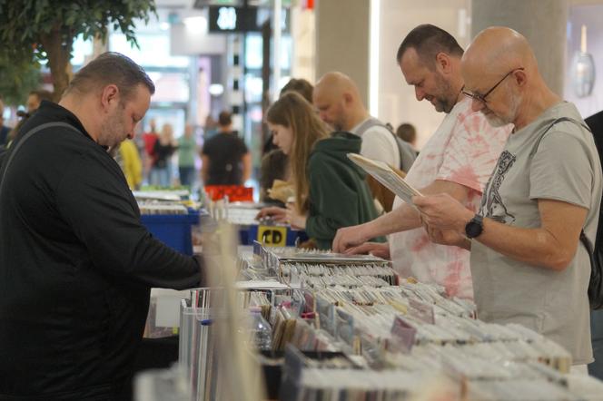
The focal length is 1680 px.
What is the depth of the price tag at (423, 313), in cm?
371.8
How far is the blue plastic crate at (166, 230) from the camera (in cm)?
983.5
